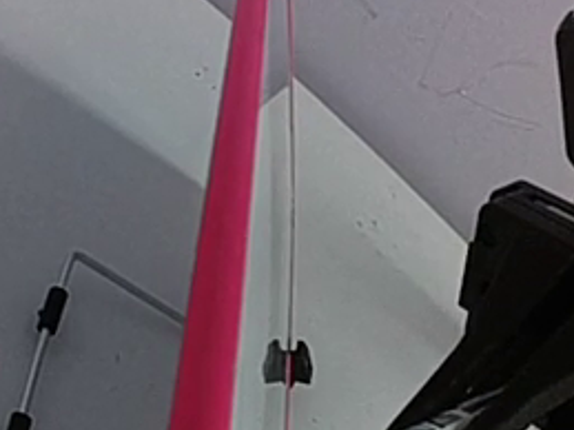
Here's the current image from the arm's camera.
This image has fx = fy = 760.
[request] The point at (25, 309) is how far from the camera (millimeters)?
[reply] 383
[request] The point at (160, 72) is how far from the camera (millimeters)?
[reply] 643
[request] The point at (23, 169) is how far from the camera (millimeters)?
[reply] 454
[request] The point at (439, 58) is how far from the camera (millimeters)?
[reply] 800
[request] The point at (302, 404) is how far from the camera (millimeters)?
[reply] 473
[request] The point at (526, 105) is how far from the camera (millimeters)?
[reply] 786
